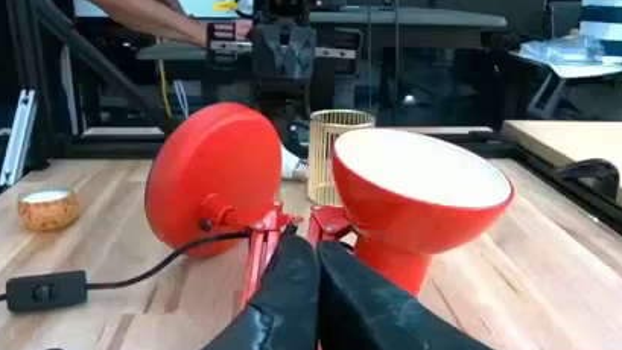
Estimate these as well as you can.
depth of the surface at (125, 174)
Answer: It's about 26.9 inches away.
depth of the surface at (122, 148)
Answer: It's about 29.3 inches away.
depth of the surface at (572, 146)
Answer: It's about 37.3 inches away.
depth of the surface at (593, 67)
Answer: It's about 83.9 inches away.
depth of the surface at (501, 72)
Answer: It's about 100.9 inches away.
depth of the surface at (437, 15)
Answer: It's about 43.7 inches away.
